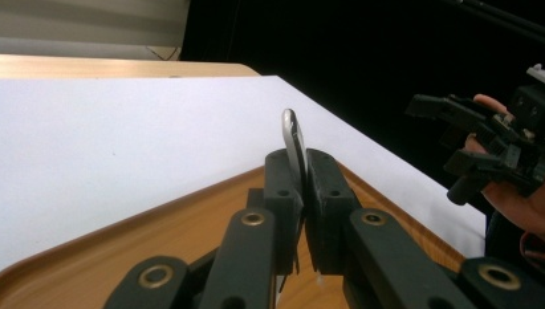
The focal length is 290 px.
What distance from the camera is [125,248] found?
0.650 feet

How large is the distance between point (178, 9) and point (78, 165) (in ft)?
5.453

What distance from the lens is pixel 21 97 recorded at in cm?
28.2

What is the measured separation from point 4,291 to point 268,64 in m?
1.374

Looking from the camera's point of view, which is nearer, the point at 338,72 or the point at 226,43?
the point at 338,72

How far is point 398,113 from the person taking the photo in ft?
3.661

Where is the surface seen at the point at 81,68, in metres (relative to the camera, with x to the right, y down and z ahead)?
(-0.270, -0.122, 0.401)

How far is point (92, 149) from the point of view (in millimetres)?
265

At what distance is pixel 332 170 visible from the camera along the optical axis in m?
0.091

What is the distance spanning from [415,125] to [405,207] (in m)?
0.782

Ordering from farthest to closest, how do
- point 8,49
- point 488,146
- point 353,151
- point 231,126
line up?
point 8,49
point 353,151
point 231,126
point 488,146

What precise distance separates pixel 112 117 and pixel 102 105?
0.023 meters

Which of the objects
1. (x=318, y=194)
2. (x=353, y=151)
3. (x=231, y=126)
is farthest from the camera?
(x=353, y=151)

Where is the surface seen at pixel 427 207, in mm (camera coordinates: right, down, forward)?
(236, 81, 438)

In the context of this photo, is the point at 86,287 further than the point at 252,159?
No

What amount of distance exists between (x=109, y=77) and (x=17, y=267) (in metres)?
0.321

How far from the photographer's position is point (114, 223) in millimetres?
200

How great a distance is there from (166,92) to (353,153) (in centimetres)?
31.3

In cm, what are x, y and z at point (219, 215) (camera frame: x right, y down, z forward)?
(-4.8, 5.5, 25.7)

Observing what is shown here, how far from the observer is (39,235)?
18.6 cm

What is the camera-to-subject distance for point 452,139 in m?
0.342

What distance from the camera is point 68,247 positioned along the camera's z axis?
6.91 inches

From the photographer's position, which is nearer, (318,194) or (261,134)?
(318,194)
